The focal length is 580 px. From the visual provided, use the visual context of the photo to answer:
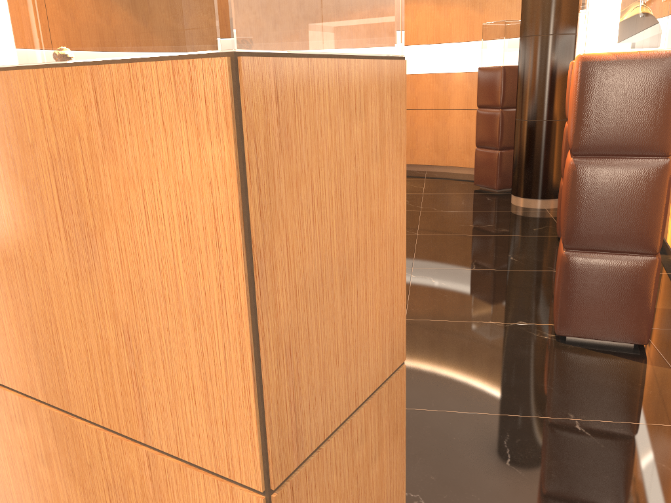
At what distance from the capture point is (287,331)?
699 mm

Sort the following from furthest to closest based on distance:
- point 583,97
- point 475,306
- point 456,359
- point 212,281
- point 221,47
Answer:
point 475,306
point 456,359
point 583,97
point 212,281
point 221,47

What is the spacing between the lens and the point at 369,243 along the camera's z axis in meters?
0.86

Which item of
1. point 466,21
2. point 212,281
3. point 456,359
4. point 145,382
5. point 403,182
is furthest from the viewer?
point 466,21

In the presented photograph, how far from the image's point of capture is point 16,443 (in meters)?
1.03

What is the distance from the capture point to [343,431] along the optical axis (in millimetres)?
859

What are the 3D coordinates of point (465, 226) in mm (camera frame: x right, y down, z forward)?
(1263, -239, 5641)

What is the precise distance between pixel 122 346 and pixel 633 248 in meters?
2.78

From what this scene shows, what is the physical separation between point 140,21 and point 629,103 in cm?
268

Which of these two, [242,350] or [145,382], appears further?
[145,382]

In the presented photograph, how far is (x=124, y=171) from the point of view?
2.26ft

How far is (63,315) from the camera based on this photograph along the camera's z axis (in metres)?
0.84

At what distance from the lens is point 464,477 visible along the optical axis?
7.02ft

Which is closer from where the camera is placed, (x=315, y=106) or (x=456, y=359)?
(x=315, y=106)

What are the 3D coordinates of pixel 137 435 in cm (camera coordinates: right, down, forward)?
(-28, 26, 82)

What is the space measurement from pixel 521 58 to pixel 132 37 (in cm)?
612

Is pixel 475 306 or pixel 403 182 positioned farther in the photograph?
pixel 475 306

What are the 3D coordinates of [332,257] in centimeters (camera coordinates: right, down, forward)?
(0, 1, 77)

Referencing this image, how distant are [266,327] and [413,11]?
860 centimetres

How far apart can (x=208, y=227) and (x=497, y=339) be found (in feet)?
9.32

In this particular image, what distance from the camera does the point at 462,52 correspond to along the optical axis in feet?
26.8

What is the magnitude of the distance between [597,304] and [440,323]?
34.5 inches

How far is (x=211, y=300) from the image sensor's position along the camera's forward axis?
670mm
